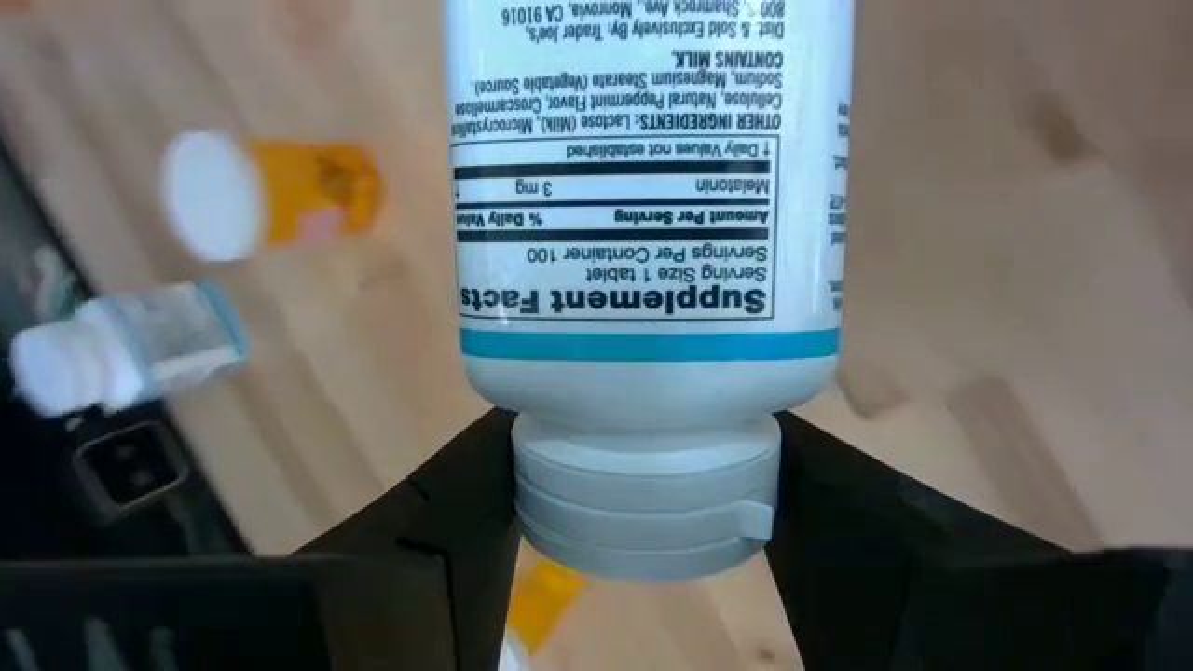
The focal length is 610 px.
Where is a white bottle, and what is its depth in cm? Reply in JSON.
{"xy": [642, 187], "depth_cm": 6.9}
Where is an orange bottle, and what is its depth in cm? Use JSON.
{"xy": [280, 187], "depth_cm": 21.4}
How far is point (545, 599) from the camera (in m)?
0.246
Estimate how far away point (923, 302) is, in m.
0.181
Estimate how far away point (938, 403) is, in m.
0.186
